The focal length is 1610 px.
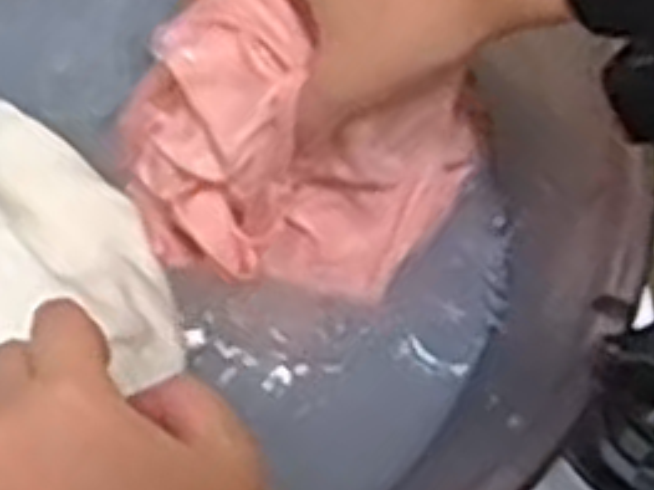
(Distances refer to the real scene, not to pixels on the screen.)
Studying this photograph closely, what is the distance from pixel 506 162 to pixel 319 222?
0.298ft

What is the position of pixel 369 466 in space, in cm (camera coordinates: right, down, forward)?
(1.6, 8.6, 63.0)

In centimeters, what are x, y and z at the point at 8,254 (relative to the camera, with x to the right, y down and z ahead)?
(-11.9, 0.4, 60.0)

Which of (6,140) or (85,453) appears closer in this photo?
(85,453)

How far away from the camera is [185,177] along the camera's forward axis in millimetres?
595

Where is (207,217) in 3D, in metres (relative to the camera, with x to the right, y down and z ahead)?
(-0.045, -0.010, 0.606)

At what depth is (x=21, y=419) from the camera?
459 millimetres

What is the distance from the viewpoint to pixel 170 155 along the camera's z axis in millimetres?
597

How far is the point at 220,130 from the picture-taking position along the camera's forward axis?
582mm

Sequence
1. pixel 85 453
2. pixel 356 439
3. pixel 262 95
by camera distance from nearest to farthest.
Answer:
pixel 85 453 < pixel 262 95 < pixel 356 439

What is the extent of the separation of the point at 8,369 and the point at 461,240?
23.3cm

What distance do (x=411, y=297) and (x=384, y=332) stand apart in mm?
21

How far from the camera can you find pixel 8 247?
0.601 metres

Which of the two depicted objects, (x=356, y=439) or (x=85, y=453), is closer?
(x=85, y=453)

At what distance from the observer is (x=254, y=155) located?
1.913ft

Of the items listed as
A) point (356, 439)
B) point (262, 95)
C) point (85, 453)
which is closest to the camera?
point (85, 453)

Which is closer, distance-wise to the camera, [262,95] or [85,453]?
[85,453]

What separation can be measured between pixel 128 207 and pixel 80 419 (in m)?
0.198

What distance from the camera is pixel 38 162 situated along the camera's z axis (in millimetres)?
642

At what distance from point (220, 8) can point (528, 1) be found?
0.131 m

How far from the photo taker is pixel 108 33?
0.693m

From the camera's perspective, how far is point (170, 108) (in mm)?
611

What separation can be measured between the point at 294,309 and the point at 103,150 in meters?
0.102
